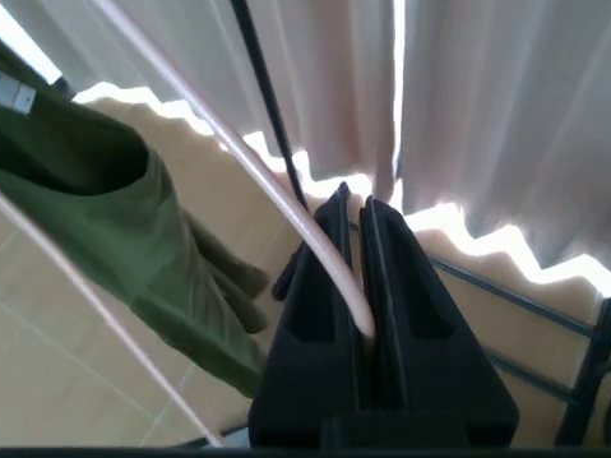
* **real distance the spot at (606, 403) to the spot at (96, 388):** 120.1 centimeters
* **camera range to the spot at (486, 226):** 100.0 centimeters
* **the spot at (463, 258) depth from viewpoint:** 102.0 centimeters
